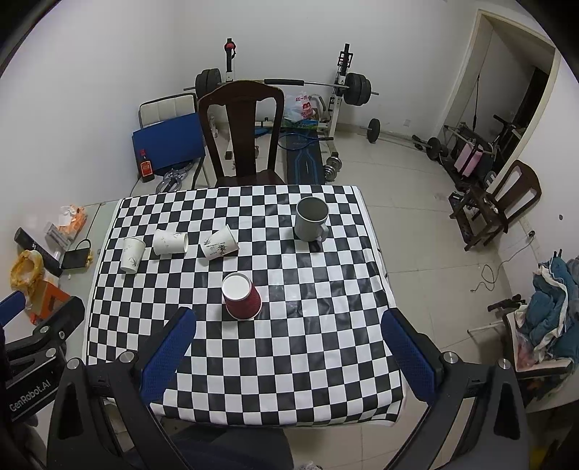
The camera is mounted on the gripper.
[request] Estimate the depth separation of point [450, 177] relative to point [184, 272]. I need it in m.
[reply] 1.62
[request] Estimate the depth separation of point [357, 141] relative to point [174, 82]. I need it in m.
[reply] 0.89
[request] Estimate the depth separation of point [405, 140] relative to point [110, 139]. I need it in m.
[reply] 1.59
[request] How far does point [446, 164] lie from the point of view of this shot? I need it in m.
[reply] 2.20
